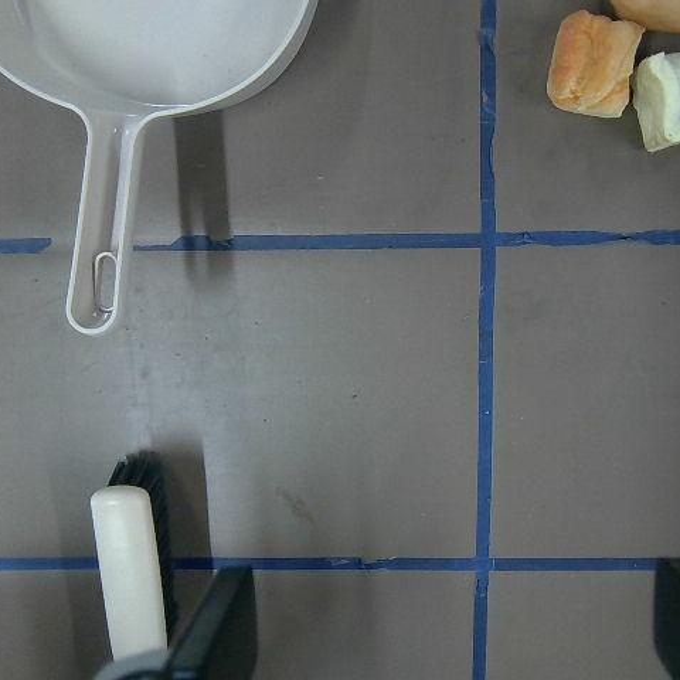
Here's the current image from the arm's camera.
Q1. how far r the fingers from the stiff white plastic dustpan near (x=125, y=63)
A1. 413 millimetres

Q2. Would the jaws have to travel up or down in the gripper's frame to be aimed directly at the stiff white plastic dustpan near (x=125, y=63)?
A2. up

